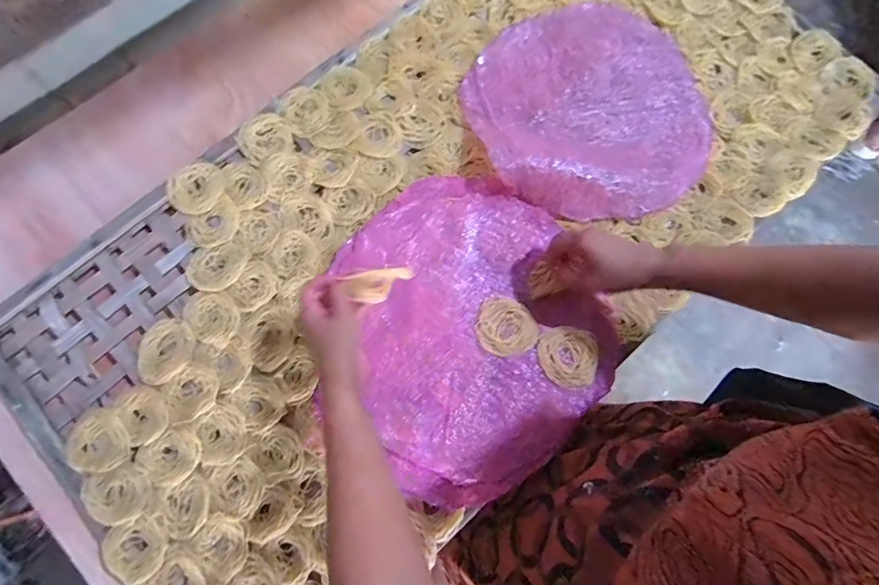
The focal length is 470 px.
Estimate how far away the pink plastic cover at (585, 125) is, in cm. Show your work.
Edge pixels: (463, 111), (710, 111)
Real size: about 34.7 cm
Size in pixels = 710 - 463 = 247 px
Depth = focal length * real size / size in pixels = 470 * 34.7 / 247 = 66.0 cm
